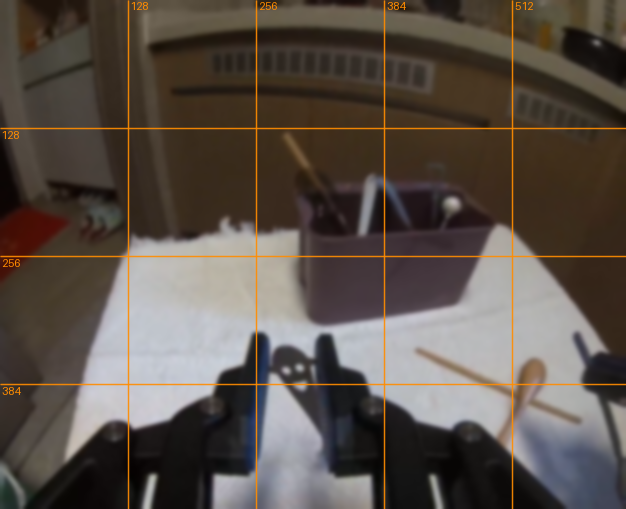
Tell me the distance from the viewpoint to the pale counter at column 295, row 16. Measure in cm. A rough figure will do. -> 61 cm
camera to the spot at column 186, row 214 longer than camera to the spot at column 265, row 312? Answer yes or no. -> Yes
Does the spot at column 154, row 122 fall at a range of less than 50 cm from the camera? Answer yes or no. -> No
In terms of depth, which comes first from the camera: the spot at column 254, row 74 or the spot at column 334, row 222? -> The spot at column 334, row 222
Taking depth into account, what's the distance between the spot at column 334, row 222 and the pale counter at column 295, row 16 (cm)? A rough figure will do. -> 61 cm
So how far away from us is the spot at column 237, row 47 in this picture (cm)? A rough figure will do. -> 71 cm
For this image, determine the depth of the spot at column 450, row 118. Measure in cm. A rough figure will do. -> 68 cm
